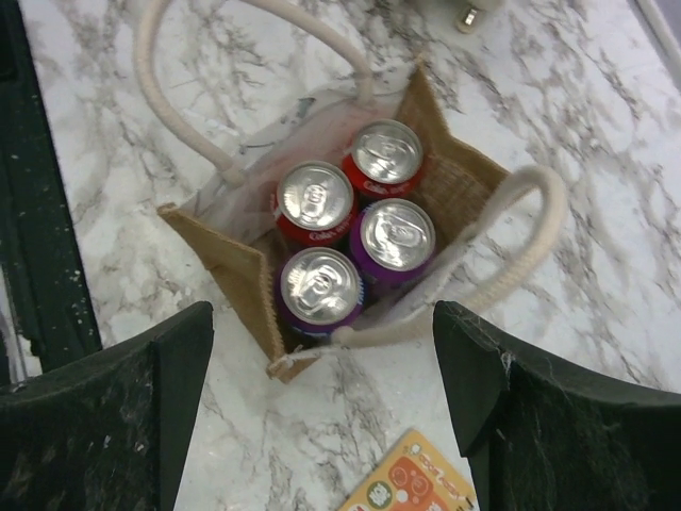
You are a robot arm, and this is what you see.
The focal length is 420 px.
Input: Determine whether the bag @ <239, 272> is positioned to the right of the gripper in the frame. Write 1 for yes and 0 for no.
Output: 0
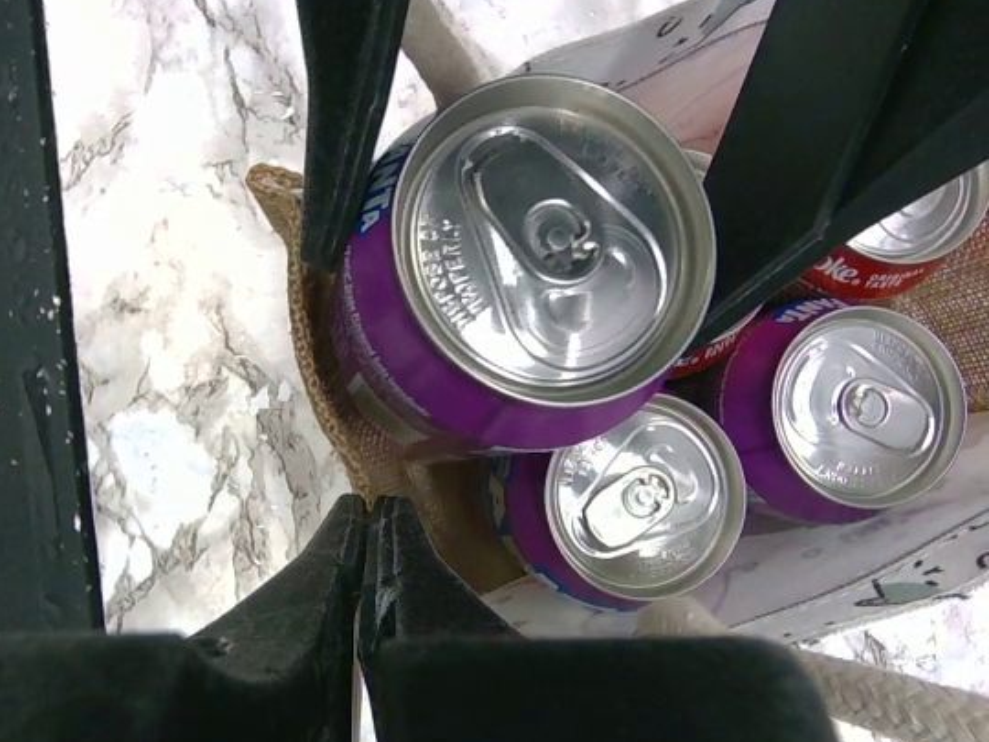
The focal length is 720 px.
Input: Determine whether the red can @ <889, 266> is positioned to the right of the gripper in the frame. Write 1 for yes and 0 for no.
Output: 1
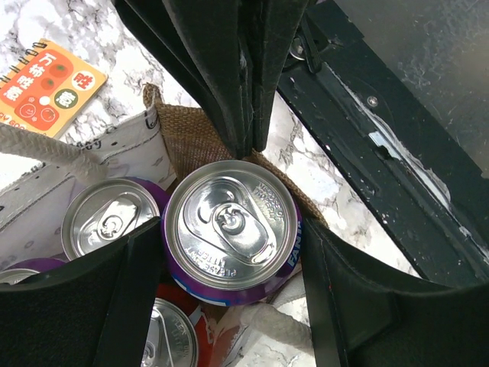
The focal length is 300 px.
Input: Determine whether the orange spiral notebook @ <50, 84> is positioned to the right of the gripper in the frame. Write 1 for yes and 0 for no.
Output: 0
